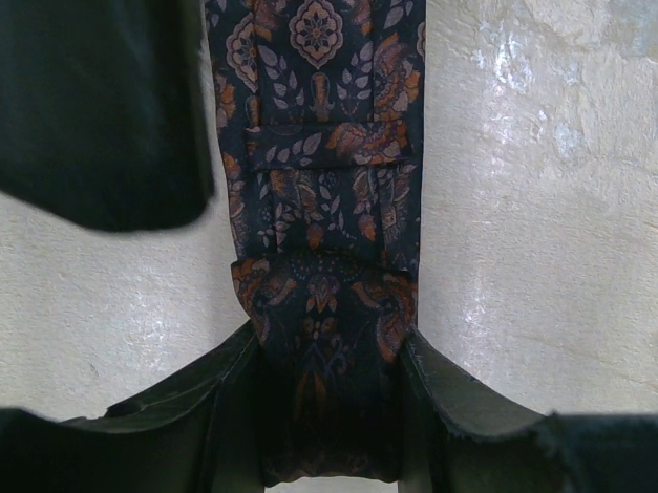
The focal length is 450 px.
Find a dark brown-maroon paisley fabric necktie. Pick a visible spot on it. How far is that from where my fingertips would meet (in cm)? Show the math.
Where the fingertips would meet: at (334, 317), depth: about 14.8 cm
Dark brown-maroon paisley fabric necktie: at (316, 51), depth: about 13.2 cm
Ahead = object depth - fingertip depth = 13.2 - 14.8 = -1.6 cm
Right of the fingertips: about -0.5 cm
Down from the fingertips: about -8.0 cm
Distance = sqrt(ahead^2 + right^2 + down^2) = sqrt((-1.6)^2 + (-0.5)^2 + (-8.0)^2) = 8.2 cm
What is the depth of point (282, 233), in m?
0.140
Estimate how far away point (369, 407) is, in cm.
10.9
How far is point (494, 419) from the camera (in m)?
0.066
